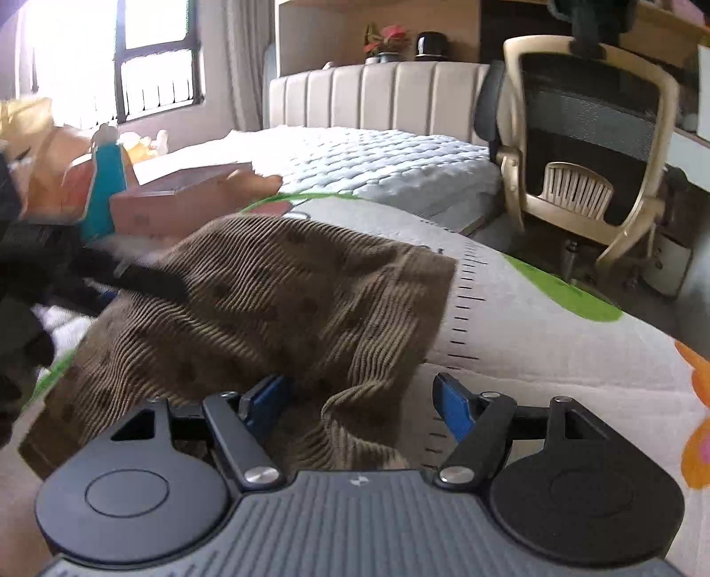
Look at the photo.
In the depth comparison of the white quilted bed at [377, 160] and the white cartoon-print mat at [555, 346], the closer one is the white cartoon-print mat.
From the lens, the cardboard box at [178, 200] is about 15 inches away.
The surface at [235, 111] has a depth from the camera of 87 inches.
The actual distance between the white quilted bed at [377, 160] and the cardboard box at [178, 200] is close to 20 inches.
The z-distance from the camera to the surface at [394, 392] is 5 inches.
